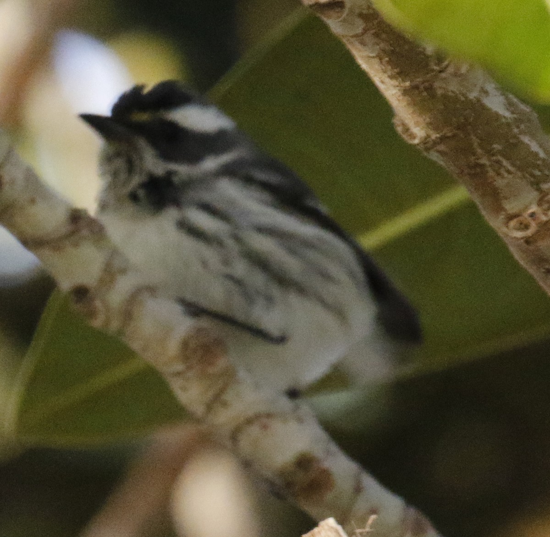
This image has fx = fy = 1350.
Operator: From where this photo was taken, how far away is pixel <79, 280>?
Robot: 7.8 inches
Operator: How far back from the lens is the bird seen at <242, 245>?
Robot: 10.3 inches
Operator: camera to pixel <196, 103> distance pls
Robot: 11.0 inches
Operator: depth from camera for pixel <384, 337>
Robot: 10.9 inches
Operator: Estimate depth: pixel <89, 423>.
Robot: 11.2 inches
